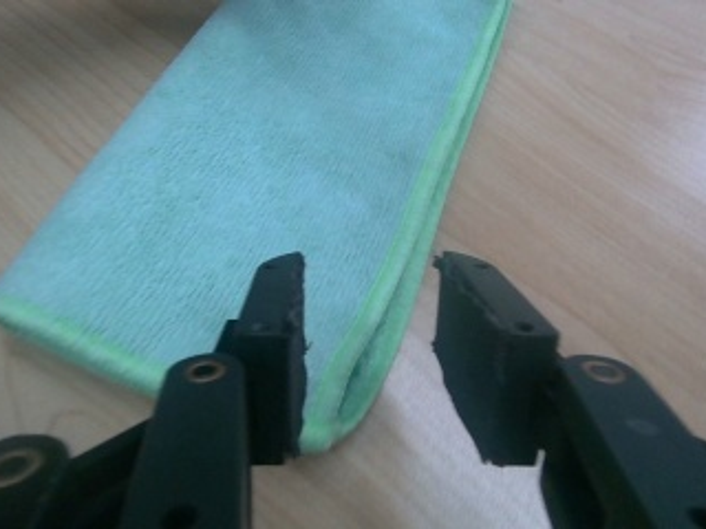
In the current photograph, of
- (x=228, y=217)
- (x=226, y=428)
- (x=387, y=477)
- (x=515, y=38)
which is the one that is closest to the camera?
(x=226, y=428)

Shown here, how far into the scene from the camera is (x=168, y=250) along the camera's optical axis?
0.166 meters

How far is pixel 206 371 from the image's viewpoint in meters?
0.071

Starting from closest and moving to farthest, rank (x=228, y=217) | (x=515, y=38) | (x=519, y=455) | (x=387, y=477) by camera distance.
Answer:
(x=519, y=455)
(x=387, y=477)
(x=228, y=217)
(x=515, y=38)

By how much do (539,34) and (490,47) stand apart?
30 mm

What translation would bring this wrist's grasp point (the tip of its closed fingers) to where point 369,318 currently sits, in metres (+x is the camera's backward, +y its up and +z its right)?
(-0.047, -0.012, 0.002)

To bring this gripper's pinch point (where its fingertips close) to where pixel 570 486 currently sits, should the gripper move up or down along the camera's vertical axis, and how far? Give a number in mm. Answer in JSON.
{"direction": "down", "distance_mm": 24}

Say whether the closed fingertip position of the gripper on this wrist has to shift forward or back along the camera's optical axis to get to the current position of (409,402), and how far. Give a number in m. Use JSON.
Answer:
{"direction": "forward", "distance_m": 0.036}

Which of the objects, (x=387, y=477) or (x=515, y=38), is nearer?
(x=387, y=477)

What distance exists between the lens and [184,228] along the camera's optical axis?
17.1cm

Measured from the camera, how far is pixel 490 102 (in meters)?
0.209

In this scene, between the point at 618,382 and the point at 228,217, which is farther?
the point at 228,217

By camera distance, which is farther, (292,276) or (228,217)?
(228,217)

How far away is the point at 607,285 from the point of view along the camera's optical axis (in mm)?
171

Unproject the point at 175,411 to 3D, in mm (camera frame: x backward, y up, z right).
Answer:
(-61, -19, -23)

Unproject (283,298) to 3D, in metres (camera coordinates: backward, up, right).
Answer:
(-0.085, -0.006, -0.013)

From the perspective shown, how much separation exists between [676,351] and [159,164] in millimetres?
192

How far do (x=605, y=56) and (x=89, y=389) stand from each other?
25.3 centimetres

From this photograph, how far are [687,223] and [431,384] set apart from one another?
0.388ft

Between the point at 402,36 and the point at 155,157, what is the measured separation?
124 mm

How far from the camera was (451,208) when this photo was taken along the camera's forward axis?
182mm

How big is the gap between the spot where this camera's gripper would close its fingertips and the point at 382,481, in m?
0.061

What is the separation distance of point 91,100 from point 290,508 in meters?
0.182

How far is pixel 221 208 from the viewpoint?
0.579 ft

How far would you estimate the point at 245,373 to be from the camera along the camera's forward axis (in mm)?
72

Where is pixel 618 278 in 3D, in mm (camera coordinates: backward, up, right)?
(-172, -5, 93)

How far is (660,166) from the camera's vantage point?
0.196 meters
